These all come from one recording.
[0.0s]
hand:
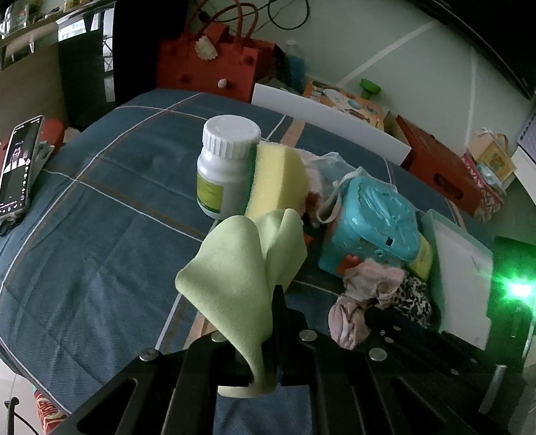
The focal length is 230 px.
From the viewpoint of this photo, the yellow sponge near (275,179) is 0.176 m away.
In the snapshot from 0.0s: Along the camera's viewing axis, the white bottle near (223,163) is 0.188 m out.
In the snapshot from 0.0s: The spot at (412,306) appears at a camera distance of 0.185 m.
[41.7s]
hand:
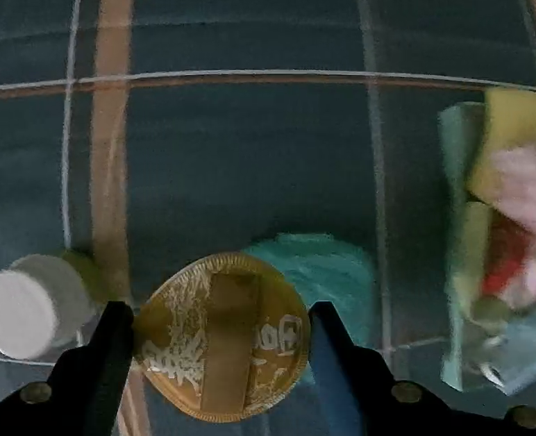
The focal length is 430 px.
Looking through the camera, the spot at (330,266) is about 0.230 m away.
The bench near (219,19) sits 0.306 m from the camera.
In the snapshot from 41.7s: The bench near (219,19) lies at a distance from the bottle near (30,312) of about 0.250 m.
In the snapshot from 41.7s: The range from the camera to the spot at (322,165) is 0.317 m.
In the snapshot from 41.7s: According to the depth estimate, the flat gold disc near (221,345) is 0.112 m from the camera.
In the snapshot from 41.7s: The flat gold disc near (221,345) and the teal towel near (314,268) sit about 0.122 m from each other.
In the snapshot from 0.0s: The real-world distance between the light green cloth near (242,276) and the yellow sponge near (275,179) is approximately 0.098 m.
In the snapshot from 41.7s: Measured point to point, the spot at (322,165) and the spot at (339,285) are 0.115 m apart.
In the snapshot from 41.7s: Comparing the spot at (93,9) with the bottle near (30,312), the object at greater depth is the spot at (93,9).
